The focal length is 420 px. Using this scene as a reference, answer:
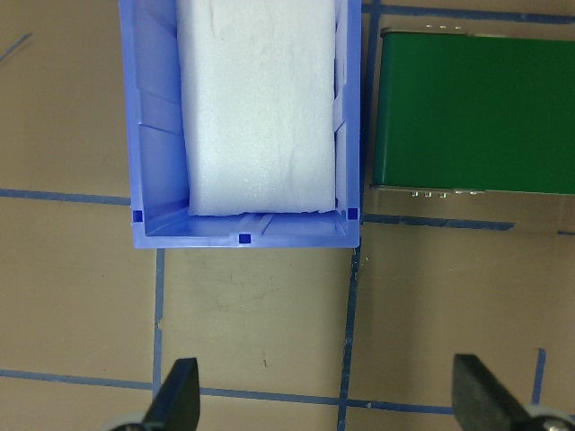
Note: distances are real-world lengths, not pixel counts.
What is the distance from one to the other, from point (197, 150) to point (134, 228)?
127 millimetres

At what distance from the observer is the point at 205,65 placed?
0.450 m

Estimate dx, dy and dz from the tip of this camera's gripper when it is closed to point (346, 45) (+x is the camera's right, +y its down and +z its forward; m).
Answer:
(0.036, -0.207, 0.203)

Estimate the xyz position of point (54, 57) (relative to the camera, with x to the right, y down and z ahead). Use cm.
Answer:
(-27.6, -18.3, 48.3)

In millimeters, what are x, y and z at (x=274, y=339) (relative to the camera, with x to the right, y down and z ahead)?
(-21, 156, 518)

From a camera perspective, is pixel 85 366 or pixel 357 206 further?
pixel 85 366

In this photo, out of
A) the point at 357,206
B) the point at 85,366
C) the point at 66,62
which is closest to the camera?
the point at 357,206

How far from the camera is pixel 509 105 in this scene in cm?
40.8

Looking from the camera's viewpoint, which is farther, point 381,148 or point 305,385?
point 305,385

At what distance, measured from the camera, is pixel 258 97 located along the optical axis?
45.3 cm

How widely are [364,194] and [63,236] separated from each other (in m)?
0.370

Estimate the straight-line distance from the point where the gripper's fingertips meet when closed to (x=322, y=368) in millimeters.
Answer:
386

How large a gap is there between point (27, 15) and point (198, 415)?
52.5 centimetres

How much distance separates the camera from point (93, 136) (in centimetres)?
49.3

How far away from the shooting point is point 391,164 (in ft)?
1.376

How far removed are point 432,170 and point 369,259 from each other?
13.8 centimetres

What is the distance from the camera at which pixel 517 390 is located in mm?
518

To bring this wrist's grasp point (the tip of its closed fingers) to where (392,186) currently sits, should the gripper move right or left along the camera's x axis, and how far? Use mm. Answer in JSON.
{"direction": "right", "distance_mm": 90}

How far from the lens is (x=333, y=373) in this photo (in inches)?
20.54

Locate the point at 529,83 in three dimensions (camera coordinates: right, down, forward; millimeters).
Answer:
(233, -129, 405)

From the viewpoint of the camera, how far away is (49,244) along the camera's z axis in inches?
20.12

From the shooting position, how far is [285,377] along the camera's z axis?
1.720 feet

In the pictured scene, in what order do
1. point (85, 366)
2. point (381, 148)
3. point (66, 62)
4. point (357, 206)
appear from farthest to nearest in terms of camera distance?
point (85, 366), point (66, 62), point (381, 148), point (357, 206)

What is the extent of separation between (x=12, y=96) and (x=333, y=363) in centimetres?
50.5

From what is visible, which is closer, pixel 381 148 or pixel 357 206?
pixel 357 206

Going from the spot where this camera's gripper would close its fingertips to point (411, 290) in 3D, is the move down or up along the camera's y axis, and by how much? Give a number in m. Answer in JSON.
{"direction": "down", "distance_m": 0.034}

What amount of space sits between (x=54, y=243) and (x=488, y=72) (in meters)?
0.525
